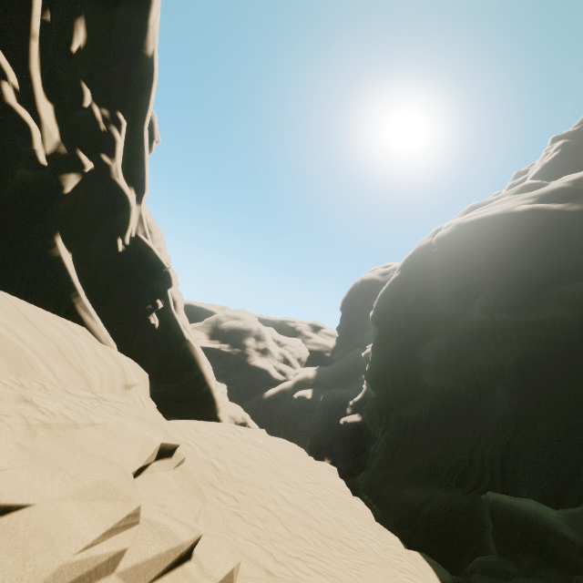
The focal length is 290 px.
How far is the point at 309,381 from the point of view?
6975 cm

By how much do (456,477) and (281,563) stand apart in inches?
787

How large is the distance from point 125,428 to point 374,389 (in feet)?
122

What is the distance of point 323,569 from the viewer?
21.5ft

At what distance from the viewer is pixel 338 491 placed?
39.6 ft

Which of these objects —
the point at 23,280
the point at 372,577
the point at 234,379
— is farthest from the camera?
the point at 234,379

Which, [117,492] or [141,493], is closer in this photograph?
[117,492]

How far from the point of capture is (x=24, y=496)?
230 centimetres

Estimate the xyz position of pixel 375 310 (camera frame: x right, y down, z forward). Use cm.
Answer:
(1189, 263, 4112)

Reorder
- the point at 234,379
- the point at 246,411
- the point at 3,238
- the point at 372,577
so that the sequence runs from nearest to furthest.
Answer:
the point at 372,577, the point at 3,238, the point at 246,411, the point at 234,379

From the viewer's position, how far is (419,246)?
121 ft

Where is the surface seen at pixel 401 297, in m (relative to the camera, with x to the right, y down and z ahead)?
(13.69, 0.74, 36.34)

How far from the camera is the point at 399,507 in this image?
21.4m

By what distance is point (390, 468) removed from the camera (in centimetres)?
2706

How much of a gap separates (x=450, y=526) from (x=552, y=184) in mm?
30143

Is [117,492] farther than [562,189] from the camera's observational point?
No

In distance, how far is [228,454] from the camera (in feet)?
34.1

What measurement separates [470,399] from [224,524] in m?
25.4

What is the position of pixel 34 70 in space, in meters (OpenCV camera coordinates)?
(-7.15, -6.13, 8.09)

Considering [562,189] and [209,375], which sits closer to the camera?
[209,375]

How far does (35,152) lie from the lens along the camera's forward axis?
8.90 m

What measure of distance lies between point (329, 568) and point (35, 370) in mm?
7744

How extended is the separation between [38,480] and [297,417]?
206 feet
